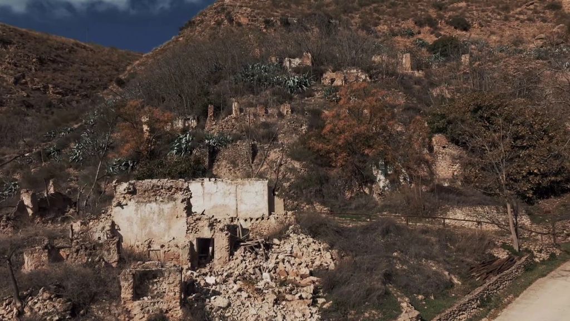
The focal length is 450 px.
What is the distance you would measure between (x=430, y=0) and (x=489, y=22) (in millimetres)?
10823

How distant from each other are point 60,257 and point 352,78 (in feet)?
84.7

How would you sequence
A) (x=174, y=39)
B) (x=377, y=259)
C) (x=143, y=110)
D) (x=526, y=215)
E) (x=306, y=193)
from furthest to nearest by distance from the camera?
(x=174, y=39), (x=143, y=110), (x=306, y=193), (x=526, y=215), (x=377, y=259)

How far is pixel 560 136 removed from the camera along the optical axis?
19.9 m

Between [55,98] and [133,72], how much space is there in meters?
9.34

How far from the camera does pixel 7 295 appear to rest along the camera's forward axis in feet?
32.4

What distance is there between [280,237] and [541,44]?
38.4 metres

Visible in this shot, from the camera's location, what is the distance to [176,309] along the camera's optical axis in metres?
9.93

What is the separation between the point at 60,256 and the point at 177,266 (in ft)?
12.6

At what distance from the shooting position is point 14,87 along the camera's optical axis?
1855 inches

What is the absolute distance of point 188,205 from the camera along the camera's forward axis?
13633 mm

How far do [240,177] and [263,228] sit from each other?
30.3 feet

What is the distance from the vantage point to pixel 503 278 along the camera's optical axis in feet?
40.5

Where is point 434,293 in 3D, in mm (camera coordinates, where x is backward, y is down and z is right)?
(-11758, 3487, 3910)

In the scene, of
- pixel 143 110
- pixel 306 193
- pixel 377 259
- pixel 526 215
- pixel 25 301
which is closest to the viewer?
pixel 25 301

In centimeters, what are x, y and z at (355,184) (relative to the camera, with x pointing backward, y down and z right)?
(-2230, 120, 349)

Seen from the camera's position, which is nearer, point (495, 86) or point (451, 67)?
point (495, 86)

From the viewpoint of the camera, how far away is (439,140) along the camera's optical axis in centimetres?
2311

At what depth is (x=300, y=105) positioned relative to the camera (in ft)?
99.0

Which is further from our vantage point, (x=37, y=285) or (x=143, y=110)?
(x=143, y=110)

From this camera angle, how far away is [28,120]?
40219 millimetres

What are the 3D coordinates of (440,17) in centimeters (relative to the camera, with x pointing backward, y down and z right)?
(-5388, -1711, 1865)

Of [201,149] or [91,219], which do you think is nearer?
[91,219]
